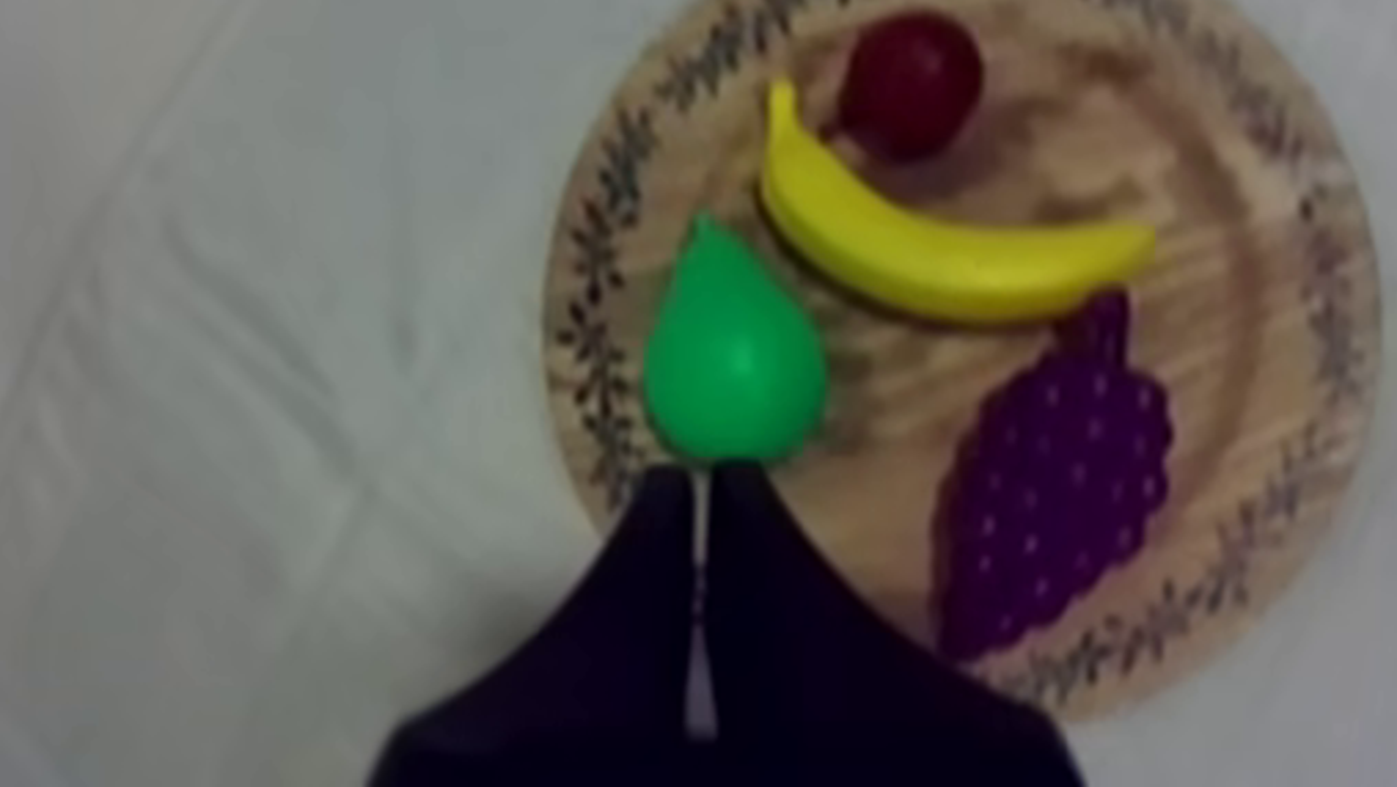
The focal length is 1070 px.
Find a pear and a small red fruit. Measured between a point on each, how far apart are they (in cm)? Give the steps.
Pear: at (730, 367), depth ≈ 35.0 cm
Small red fruit: at (914, 81), depth ≈ 37.0 cm
Difference in the image plane ≈ 12.0 cm
Depth difference = 37.0 − 35.0 = 2.0 cm
Distance = √(difference in the image plane² + depth difference²) = √(12.0² + 2.0²) = 12.2 cm
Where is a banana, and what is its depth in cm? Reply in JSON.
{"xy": [941, 254], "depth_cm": 36.1}
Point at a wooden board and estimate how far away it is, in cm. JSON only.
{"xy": [1247, 97], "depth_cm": 36.9}
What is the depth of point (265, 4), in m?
0.504
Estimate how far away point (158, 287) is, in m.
0.489
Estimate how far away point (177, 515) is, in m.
0.463
